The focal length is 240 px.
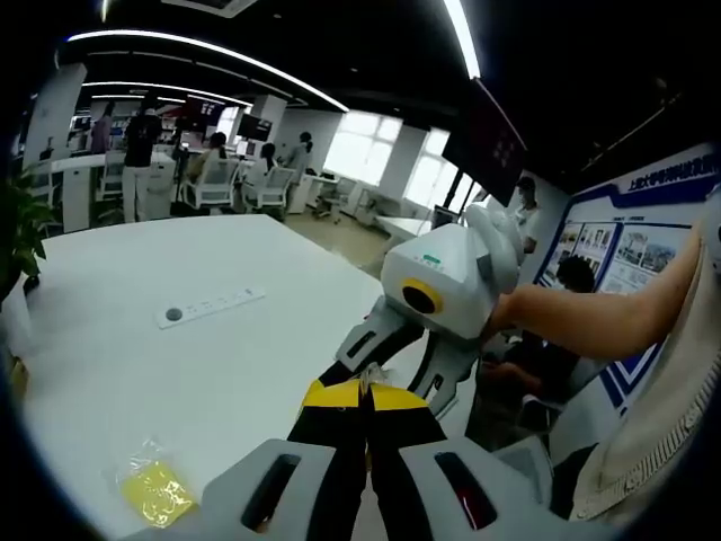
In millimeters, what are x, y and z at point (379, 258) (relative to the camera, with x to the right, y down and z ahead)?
(217, -179, 3648)

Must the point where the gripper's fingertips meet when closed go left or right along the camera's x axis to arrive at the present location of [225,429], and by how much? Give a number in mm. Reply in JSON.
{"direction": "left", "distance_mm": 198}

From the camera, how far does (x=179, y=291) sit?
44.6cm

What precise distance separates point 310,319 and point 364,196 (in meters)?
4.711

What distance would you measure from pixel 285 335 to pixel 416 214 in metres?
4.664

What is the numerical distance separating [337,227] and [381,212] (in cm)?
109.2

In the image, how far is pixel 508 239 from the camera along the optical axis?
0.394 ft

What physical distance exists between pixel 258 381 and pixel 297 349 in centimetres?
12.2

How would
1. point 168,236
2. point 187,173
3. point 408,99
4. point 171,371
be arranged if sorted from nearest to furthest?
point 171,371 < point 168,236 < point 187,173 < point 408,99

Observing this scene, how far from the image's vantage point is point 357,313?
664 millimetres

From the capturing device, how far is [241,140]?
9.473 feet

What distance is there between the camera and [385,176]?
4.954 m

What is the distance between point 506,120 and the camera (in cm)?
73.4

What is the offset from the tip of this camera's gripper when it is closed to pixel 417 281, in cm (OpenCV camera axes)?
(3.1, -4.5, 0.2)

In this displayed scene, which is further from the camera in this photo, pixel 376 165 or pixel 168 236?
pixel 376 165

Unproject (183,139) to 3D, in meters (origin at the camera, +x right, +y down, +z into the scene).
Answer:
(-2.377, -1.715, 2.081)

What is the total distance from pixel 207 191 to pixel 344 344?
8.729ft

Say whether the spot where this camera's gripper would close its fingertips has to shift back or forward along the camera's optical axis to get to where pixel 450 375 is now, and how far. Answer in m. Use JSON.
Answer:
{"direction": "forward", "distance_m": 0.020}

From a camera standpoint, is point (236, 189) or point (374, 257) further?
point (374, 257)

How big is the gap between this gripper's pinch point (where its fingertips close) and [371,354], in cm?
5.2

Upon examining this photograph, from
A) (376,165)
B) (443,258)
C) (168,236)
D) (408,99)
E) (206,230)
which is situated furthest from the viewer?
(376,165)

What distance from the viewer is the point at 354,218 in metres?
5.116

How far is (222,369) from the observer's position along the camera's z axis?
33.9 cm

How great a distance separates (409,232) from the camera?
221.9 centimetres

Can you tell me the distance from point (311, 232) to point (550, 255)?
4148 mm

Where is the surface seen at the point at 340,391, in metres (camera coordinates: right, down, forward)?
(-0.010, 0.050, 0.090)

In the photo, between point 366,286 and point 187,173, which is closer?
point 366,286
